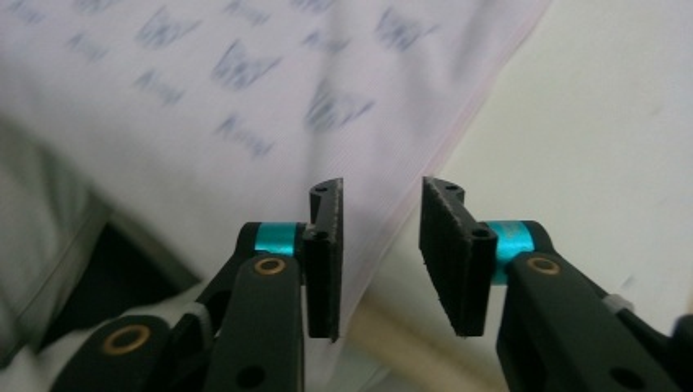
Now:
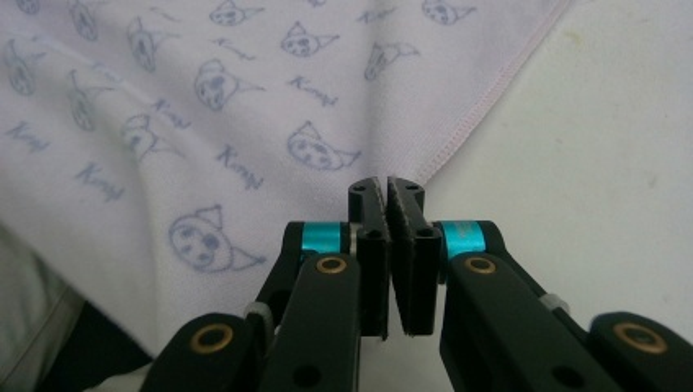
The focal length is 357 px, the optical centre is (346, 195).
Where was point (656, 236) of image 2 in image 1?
[654, 156]
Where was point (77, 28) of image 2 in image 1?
out of view
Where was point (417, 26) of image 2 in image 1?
out of view
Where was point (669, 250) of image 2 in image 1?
[665, 167]
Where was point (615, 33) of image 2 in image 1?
out of view
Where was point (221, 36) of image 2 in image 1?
out of view
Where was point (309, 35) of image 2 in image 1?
out of view
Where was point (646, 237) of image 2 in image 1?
[646, 157]
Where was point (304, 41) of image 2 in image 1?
out of view
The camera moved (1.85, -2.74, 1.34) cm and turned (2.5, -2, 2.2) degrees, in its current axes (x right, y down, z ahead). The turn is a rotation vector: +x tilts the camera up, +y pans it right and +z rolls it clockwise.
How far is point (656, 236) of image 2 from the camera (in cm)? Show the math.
Match in image 1: (654, 156)
Lens distortion: small
Without the rotation = (654, 156) rotated by (-2.5, 2, -2.2) degrees = (673, 158)
Parallax in y = 158 − 236 = -78 px
Pixels from centre = 158 − 195 = -37 px
Depth = (focal length × move down − pixels from centre × move ahead) / parallax = (357 × (-2.74) − (-37) × 1.34) / (-78) = (-978.18 − (-49.58)) / (-78) = -928.6 / (-78) = 11.9 cm
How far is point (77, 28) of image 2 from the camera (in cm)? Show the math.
Match in image 1: out of view, so can't triangulate
Estimated depth ≈ 19.5 cm
